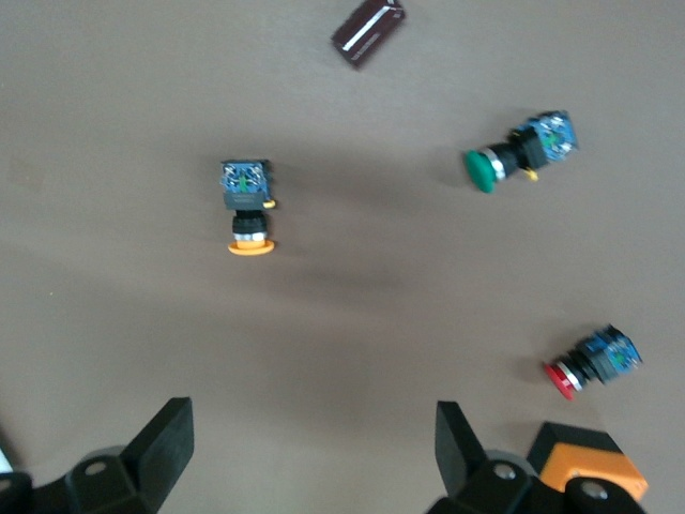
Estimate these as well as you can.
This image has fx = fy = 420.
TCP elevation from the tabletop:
226 millimetres.
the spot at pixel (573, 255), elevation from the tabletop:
0 millimetres.
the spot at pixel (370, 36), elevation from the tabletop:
25 millimetres.
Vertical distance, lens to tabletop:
358 millimetres.
